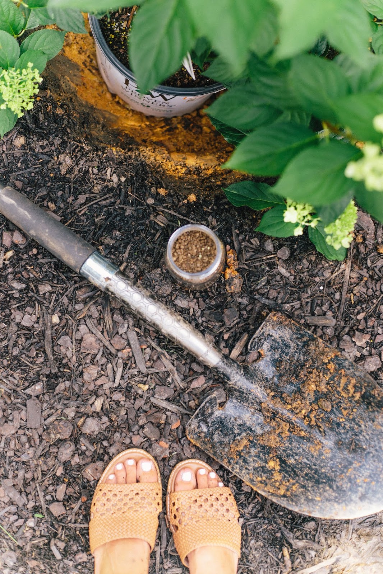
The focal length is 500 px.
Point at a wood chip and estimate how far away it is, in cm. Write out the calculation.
Pixel: (136, 350)
Edge pixels: (129, 329), (143, 374)
Size in pixels = √((143 - 129)² + (374 - 329)²) = 47 px
True size ≈ 6.4 cm
Distance from the camera = focal length · true size / size in pixels = 500 · 6.4 / 47 = 68.1 cm
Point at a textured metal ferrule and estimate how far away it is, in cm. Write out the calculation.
Pixel: (149, 309)
Edge pixels: (86, 260), (219, 360)
Size in pixels = √((219 - 86)² + (360 - 260)²) = 166 px
True size ≈ 21.2 cm
Distance from the camera = focal length · true size / size in pixels = 500 · 21.2 / 166 = 63.9 cm
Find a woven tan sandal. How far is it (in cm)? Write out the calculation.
Pixel: (202, 515)
Edge pixels: (174, 466), (239, 557)
Size in pixels = √((239 - 174)² + (557 - 466)²) = 112 px
True size ≈ 14.9 cm
Distance from the camera = focal length · true size / size in pixels = 500 · 14.9 / 112 = 66.5 cm
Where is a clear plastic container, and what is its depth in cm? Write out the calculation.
Pixel: (200, 275)
Edge pixels: (187, 225), (202, 288)
Size in pixels = √((202 - 187)² + (288 - 225)²) = 65 px
True size ≈ 8.6 cm
Distance from the camera = focal length · true size / size in pixels = 500 · 8.6 / 65 = 66.2 cm
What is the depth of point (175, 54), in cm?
35.0
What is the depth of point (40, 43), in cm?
50.2
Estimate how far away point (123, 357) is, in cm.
67.5
